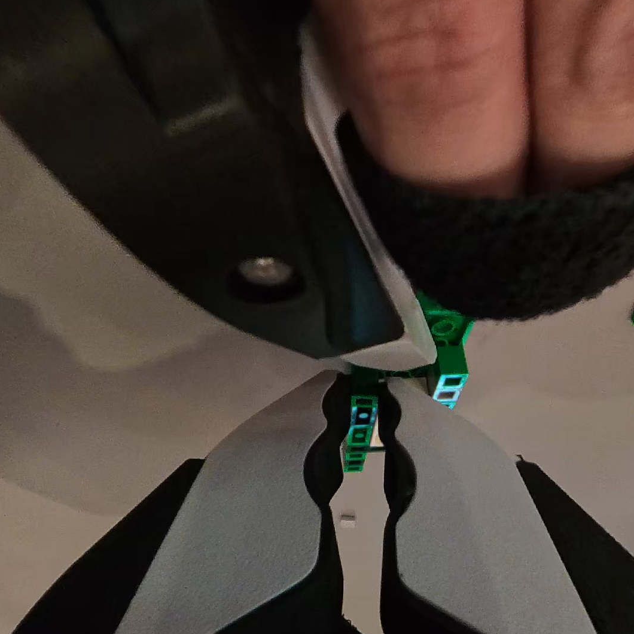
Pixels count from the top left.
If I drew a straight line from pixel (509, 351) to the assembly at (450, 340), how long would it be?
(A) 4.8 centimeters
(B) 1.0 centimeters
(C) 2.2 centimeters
(A)
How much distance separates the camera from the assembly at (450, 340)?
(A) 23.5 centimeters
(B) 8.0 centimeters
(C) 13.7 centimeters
(C)
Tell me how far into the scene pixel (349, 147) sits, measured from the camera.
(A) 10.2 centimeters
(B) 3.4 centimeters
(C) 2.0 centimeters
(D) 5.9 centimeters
(D)
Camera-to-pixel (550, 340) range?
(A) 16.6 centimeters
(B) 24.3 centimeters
(A)
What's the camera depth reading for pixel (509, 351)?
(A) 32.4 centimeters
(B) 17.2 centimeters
(B)
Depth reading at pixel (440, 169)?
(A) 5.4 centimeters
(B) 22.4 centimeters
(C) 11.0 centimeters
(A)
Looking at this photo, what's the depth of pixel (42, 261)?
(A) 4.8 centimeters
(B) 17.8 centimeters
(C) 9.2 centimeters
(B)
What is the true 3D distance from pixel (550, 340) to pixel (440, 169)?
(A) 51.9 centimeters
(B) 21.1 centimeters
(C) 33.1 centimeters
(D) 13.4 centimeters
(D)
